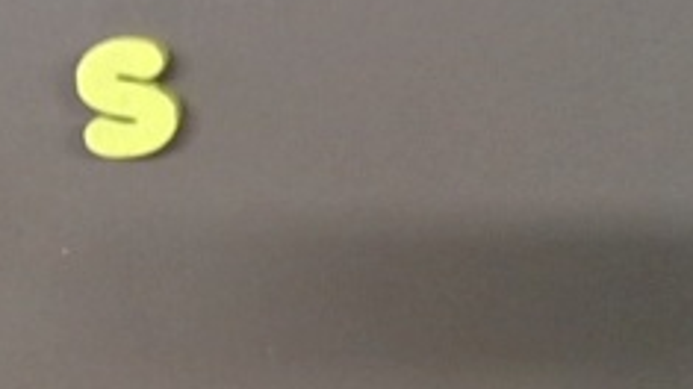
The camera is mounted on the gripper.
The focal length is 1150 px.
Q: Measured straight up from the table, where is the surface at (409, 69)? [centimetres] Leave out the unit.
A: 0.0
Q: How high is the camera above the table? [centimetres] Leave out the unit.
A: 24.1
